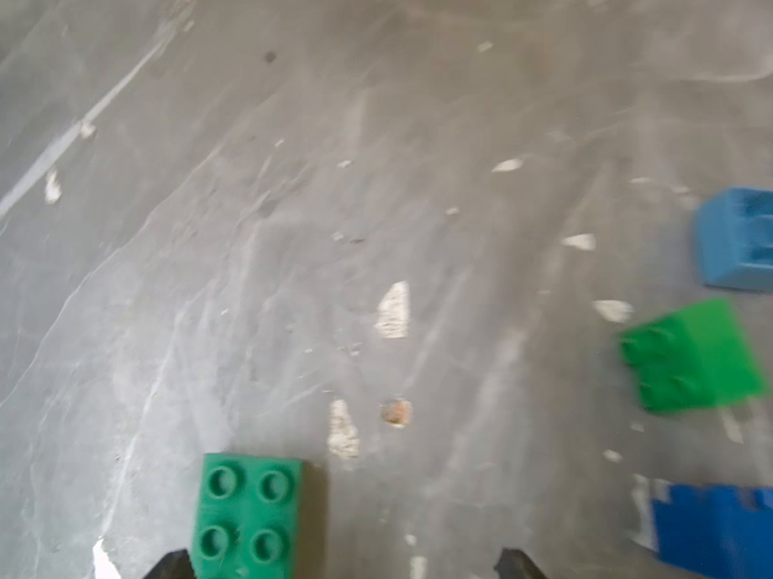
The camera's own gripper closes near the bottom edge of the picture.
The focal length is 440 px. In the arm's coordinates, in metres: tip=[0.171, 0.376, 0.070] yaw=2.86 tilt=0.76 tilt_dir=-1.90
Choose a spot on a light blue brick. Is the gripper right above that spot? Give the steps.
Light blue brick: at (758, 239)
Spot straight below the gripper: (332, 536)
Offset right in the picture ≈ 0.159 m
Offset up in the picture ≈ 0.098 m
Picture right, in the arm's axes = (cos(yaw), sin(yaw)) = (cos(2.86), sin(2.86)) = (-0.961, 0.278)
Picture up, in the arm's axes = (-sin(yaw), cos(yaw)) = (-0.278, -0.961)
Move = offset right × picture right + offset up × picture up = 0.159 × (-0.961, 0.278) + 0.098 × (-0.278, -0.961) = (-0.180, -0.050) m
Target = tip + move = (0.171, 0.376) + (-0.180, -0.050) = (-0.009, 0.326) m
Distance to move = √((-0.180)² + (-0.050)²) = 0.187 m
Lined up (within 0.02 m)? 0.187 ≥ 0.02, so no
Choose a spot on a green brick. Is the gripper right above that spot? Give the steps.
Green brick: at (688, 354)
Spot straight below the gripper: (332, 536)
Offset right in the picture ≈ 0.117 m
Offset up in the picture ≈ 0.055 m
Picture right, in the arm's axes = (cos(yaw), sin(yaw)) = (cos(2.86), sin(2.86)) = (-0.961, 0.278)
Picture up, in the arm's axes = (-sin(yaw), cos(yaw)) = (-0.278, -0.961)
Move = offset right × picture right + offset up × picture up = 0.117 × (-0.961, 0.278) + 0.055 × (-0.278, -0.961) = (-0.128, -0.020) m
Target = tip + move = (0.171, 0.376) + (-0.128, -0.020) = (0.043, 0.356) m
Distance to move = √((-0.128)² + (-0.020)²) = 0.130 m
Lined up (within 0.02 m)? 0.130 ≥ 0.02, so no
